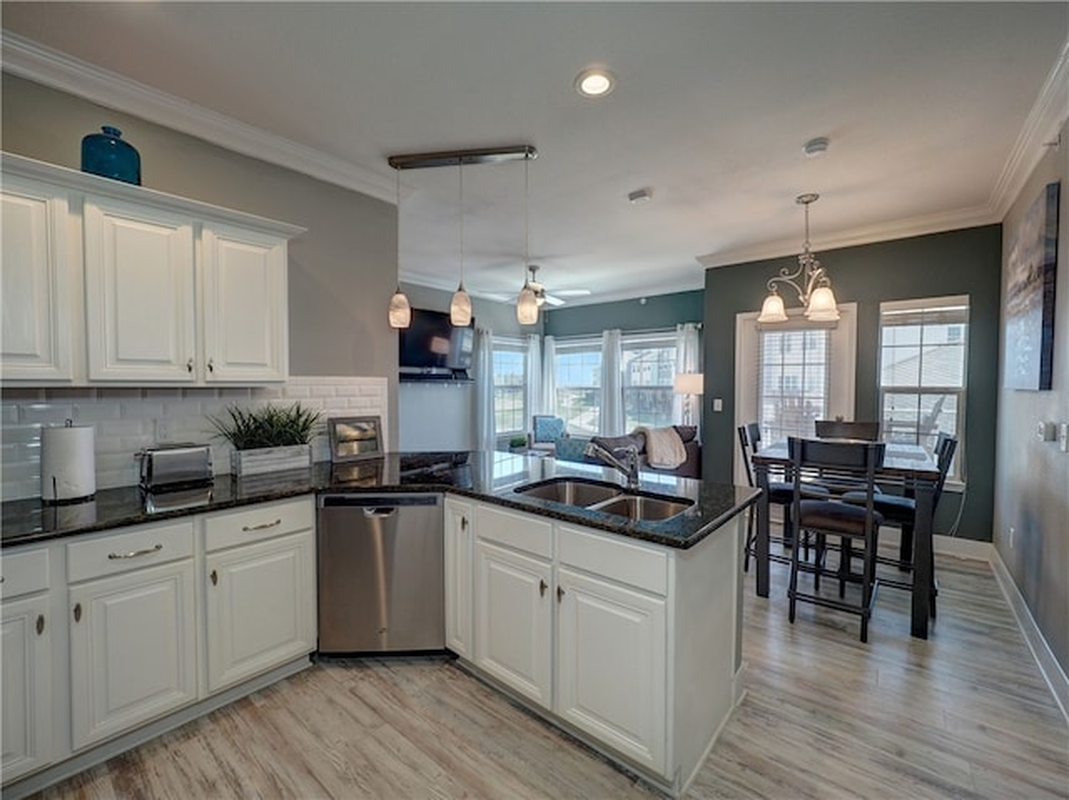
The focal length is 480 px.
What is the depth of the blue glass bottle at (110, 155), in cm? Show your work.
Edge pixels: (80, 155), (140, 155)
Physical span ≈ 25.2 cm
Apparent span = 140 − 80 = 60 px
Distance = focal length × physical span / apparent span = 480 × 25.2 / 60 = 201.6 cm
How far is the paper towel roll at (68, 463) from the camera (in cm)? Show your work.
Edge pixels: (68, 423), (68, 502)
Physical span ≈ 31.8 cm
Apparent span = 502 − 423 = 79 px
Distance = focal length × physical span / apparent span = 480 × 31.8 / 79 = 193.2 cm
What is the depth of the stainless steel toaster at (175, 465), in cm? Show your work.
Edge pixels: (138, 470), (212, 464)
Physical span ≈ 34.9 cm
Apparent span = √((212 − 138)² + (470 − 464)²) = 74 px
Distance = focal length × physical span / apparent span = 480 × 34.9 / 74 = 226.4 cm
